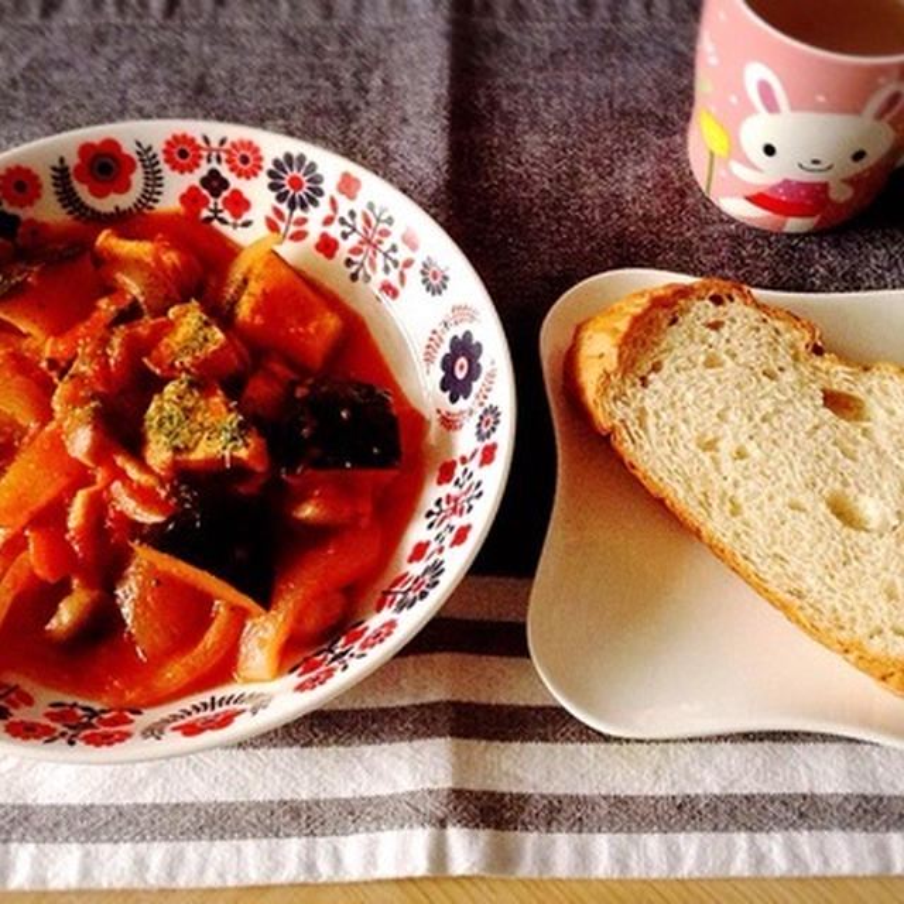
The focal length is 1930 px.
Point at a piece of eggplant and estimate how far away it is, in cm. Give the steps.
Location: (338, 427)
Edge pixels: (276, 432), (397, 423)
Apparent size = sqrt((397 - 276)^2 + (432 - 423)^2) = 121 px
Physical size ≈ 4.5 cm
Depth = focal length * physical size / apparent size = 1930 * 4.5 / 121 = 71.8 cm
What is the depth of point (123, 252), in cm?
77.4
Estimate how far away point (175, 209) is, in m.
0.82
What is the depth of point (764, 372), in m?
0.78
